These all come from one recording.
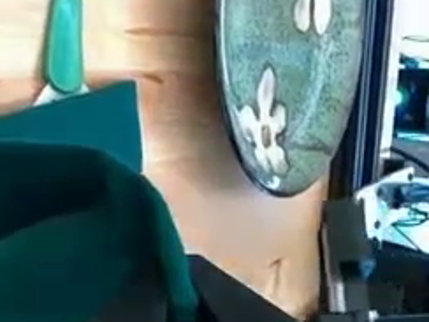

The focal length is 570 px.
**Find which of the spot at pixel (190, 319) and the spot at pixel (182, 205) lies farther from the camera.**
The spot at pixel (182, 205)

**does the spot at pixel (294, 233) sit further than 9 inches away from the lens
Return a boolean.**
True

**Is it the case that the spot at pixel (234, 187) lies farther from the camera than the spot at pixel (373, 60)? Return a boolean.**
False

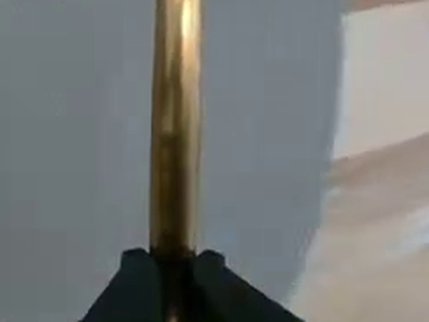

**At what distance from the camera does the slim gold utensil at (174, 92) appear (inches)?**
3.9 inches

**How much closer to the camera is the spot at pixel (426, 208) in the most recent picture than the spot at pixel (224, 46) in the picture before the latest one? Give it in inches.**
2.6 inches

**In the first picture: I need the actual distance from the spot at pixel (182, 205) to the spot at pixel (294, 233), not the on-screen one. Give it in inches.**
6.6 inches

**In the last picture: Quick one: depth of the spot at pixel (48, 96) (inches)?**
5.5 inches

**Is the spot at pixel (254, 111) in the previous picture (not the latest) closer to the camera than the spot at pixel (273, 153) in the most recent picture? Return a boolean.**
False

